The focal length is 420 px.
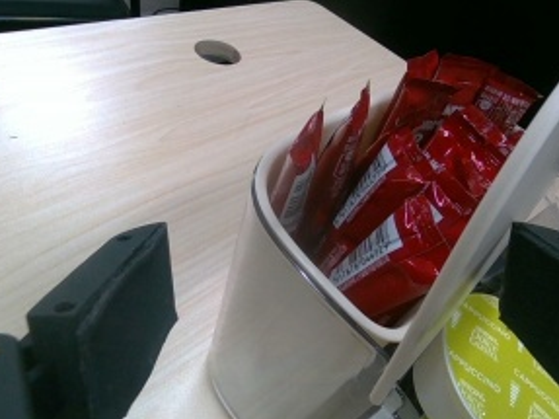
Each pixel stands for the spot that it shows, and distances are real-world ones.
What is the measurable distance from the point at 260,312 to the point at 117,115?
25.3 cm

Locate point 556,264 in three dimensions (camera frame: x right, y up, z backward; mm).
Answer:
(44, -9, -65)

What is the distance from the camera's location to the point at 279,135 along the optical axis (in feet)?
1.249

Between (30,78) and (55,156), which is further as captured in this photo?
(30,78)

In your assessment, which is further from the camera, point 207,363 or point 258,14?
point 258,14

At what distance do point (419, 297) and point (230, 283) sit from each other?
77 millimetres

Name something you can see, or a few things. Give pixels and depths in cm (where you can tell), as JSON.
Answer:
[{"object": "raised lid", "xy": [546, 149]}, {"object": "white organiser box", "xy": [291, 316], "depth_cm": 13.1}]

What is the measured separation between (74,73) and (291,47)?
0.248m

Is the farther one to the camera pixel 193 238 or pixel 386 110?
pixel 193 238

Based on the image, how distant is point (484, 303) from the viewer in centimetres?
14.8

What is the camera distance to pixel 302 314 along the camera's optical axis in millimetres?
125

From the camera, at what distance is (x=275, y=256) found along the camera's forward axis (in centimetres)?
12.3

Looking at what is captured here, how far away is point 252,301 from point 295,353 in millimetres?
24

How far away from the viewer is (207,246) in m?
0.278

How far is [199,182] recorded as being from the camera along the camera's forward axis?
31.4cm

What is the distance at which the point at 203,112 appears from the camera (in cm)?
37.3

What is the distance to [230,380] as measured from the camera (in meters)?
0.195

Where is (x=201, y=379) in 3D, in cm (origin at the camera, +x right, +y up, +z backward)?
(-4.1, -8.9, -22.1)
